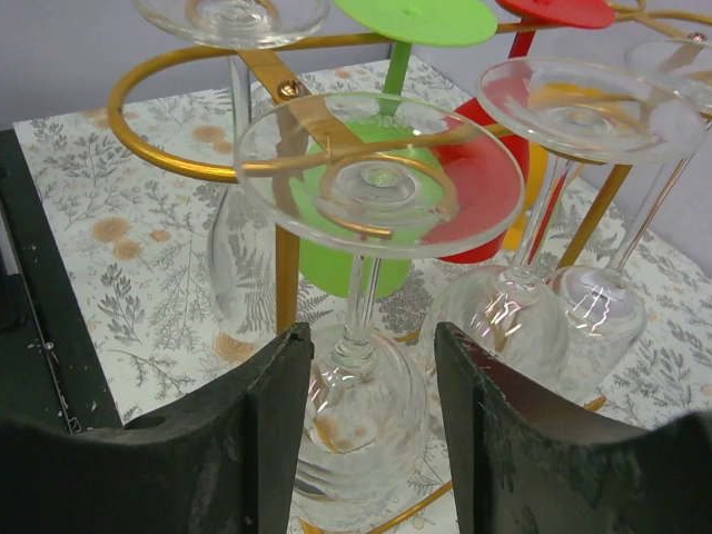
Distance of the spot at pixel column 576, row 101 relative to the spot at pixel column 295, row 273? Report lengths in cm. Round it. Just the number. 13
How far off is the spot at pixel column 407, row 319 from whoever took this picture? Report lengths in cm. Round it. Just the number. 52
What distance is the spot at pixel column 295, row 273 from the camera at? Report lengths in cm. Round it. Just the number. 21
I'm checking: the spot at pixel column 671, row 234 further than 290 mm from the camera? yes
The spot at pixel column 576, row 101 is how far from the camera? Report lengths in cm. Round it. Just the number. 16
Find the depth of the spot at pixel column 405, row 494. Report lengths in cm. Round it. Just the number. 39
